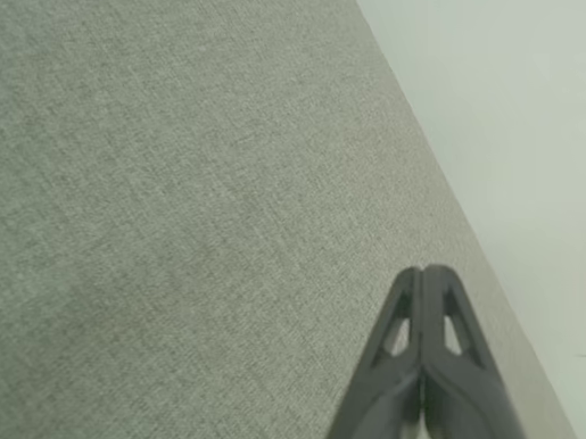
The depth of the spot at (182,75) is 24.8 centimetres.
Seen from the camera, the spot at (106,281) lies at a depth of 17.8 centimetres.
Along the viewing axis, the spot at (121,22) lies beyond the spot at (200,332) by 3.9 centimetres.
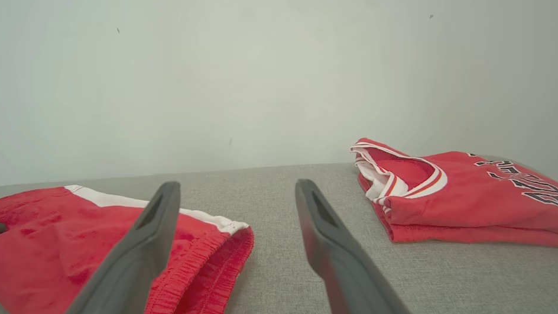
The depth of the spot at (266,131) is 62.7 centimetres.
Seen from the camera, the spot at (57,157) lies at a depth of 64.1 centimetres.
Along the viewing axis, the spot at (108,232) lies beyond the spot at (499,296) by 3.9 centimetres.
